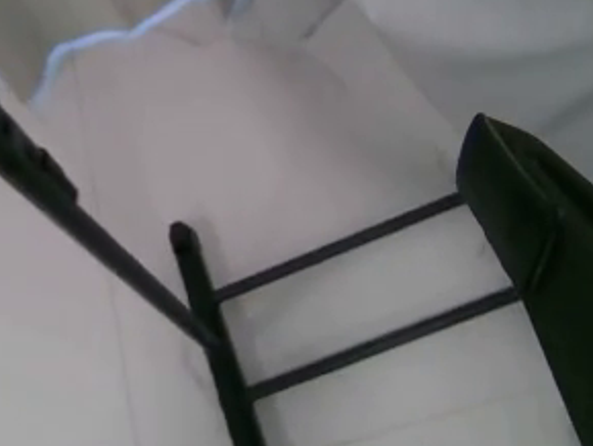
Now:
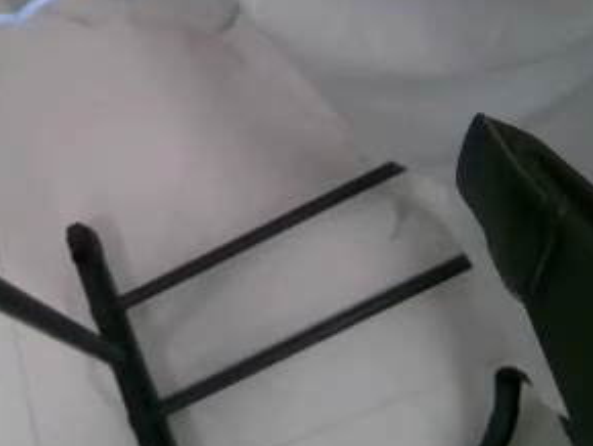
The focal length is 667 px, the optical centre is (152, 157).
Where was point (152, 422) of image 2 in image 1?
[240, 406]
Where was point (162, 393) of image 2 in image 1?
[250, 381]
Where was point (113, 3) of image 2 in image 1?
[221, 24]
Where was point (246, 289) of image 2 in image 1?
[335, 292]
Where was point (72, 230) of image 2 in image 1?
[174, 227]
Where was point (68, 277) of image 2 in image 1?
[168, 270]
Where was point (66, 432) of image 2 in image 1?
[160, 409]
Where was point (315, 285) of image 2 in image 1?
[402, 293]
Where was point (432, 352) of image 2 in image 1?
[514, 364]
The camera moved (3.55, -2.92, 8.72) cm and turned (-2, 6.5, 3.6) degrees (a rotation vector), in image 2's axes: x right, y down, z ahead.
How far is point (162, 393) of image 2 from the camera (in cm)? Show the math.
Match in image 1: (250, 381)
Lens distortion: small
Corrected for the turn = (250, 381) rotated by (2, -6.5, -3.6) degrees = (186, 349)
Shift in y = 349 - 393 = -44 px
Pixels from centre = 349 - 157 = 192 px
Depth = (focal length * move down - pixels from centre * move ahead) / shift = (667 * (-2.92) - 192 * 8.72) / (-44) = (-1947.64 - 1674.24) / (-44) = -3621.88 / (-44) = 82.3 cm
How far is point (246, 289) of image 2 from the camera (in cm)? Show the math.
Match in image 1: (335, 292)
Lens distortion: small
Corrected for the turn = (335, 292) rotated by (2, -6.5, -3.6) degrees = (262, 256)
Shift in y = 256 - 289 = -33 px
Pixels from centre = 256 - 157 = 99 px
Depth = (focal length * move down - pixels from centre * move ahead) / shift = (667 * (-2.92) - 99 * 8.72) / (-33) = (-1947.64 - 863.28) / (-33) = -2810.92 / (-33) = 85.2 cm
